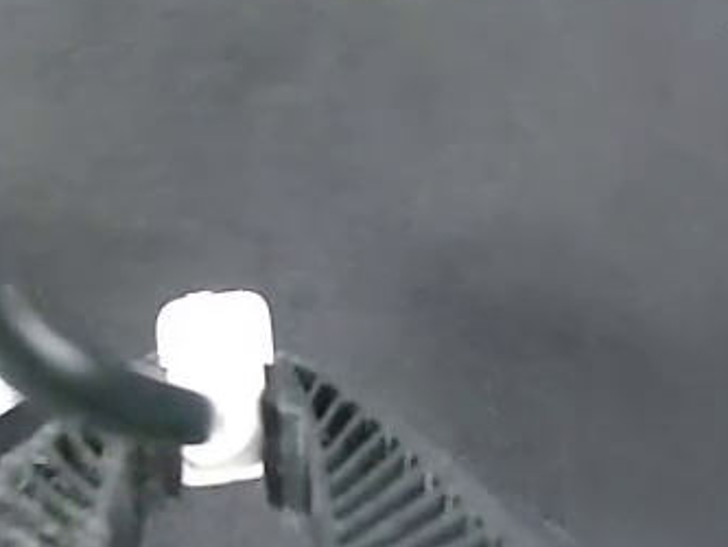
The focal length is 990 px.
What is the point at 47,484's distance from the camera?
9.7cm

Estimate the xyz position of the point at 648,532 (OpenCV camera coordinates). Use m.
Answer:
(0.051, 0.047, 0.188)

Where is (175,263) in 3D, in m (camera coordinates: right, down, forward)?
(-0.036, -0.002, 0.189)

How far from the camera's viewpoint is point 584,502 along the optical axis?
188 mm

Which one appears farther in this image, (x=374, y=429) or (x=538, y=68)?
(x=538, y=68)

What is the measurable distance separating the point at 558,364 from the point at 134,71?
100 millimetres

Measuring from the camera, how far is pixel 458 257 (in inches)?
7.55

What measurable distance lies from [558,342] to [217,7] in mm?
93

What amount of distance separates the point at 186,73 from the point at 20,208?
4.2cm

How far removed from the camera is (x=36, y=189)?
19.0 centimetres

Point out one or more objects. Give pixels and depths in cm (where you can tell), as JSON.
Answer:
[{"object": "black table", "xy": [580, 163], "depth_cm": 19.4}, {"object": "white plug", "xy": [213, 348]}]

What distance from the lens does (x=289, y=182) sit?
0.629 feet

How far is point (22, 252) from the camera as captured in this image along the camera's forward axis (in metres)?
0.188

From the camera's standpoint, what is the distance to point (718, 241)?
194 mm

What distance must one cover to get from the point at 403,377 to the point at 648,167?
0.203 ft

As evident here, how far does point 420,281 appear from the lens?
191mm

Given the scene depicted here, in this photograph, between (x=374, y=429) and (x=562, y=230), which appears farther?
(x=562, y=230)
